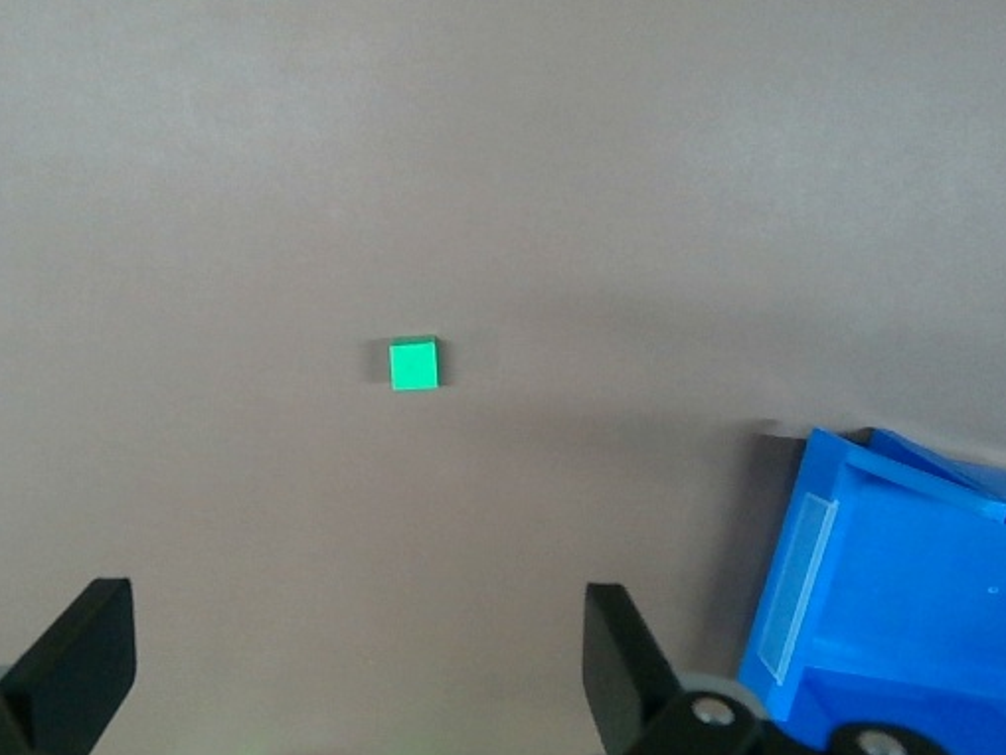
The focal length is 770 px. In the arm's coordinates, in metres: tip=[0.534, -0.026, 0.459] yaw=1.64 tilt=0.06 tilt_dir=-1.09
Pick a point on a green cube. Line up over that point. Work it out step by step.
Green cube: at (416, 364)
Going straight down, the gripper lands at: (426, 360)
Error right in the image ≈ -0.008 m
Error up in the image ≈ -0.002 m
Image right, in the arm's axes = (cos(yaw), sin(yaw)) = (cos(1.64), sin(1.64)) = (-0.069, 0.998)
Image up, in the arm's axes = (-sin(yaw), cos(yaw)) = (-0.998, -0.069)
Move = error right × image right + error up × image up = -0.008 × (-0.069, 0.998) + (-0.002) × (-0.998, -0.069) = (0.003, -0.008) m
Target = tip + move = (0.534, -0.026) + (0.003, -0.008) = (0.537, -0.034) m
Distance to move = √(0.003² + (-0.008)²) = 0.009 m
Already lined up (within 0.02 m)? 0.009 < 0.02, so yes
